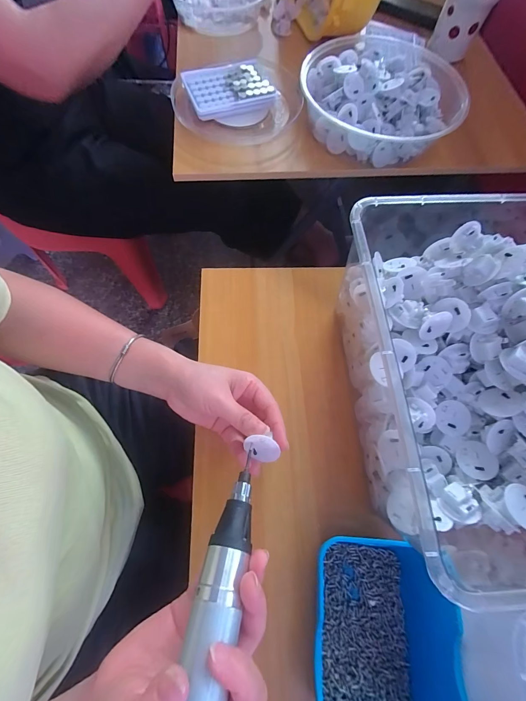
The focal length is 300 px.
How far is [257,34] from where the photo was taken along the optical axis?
59.0 centimetres

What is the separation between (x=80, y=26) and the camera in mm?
398

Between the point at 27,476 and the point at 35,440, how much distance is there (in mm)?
22

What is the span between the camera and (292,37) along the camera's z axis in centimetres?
59.1

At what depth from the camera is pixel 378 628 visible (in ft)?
0.941

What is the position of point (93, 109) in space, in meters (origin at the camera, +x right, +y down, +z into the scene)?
(-0.362, -0.515, 0.617)

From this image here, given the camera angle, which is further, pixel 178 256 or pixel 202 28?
pixel 178 256

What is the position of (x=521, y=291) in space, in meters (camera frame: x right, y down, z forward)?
(0.241, -0.056, 0.283)

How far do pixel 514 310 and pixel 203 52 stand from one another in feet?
2.551

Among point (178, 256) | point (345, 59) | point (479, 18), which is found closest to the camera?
point (345, 59)

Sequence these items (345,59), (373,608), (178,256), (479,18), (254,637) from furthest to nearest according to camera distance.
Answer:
(178,256) → (479,18) → (345,59) → (373,608) → (254,637)

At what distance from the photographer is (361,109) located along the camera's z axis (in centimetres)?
43.4

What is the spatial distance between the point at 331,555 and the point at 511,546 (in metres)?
0.150

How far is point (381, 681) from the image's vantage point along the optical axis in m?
0.273

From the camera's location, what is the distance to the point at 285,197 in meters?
0.668

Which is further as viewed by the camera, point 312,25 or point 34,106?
point 312,25

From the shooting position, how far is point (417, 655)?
0.278 m

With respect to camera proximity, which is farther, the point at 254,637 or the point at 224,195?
the point at 224,195

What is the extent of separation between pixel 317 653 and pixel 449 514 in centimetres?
15.0

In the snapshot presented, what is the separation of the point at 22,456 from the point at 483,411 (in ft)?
1.239

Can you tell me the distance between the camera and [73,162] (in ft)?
1.757

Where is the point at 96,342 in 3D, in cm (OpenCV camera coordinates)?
(-16.4, -0.9, 29.5)

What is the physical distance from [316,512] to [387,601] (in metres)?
0.096
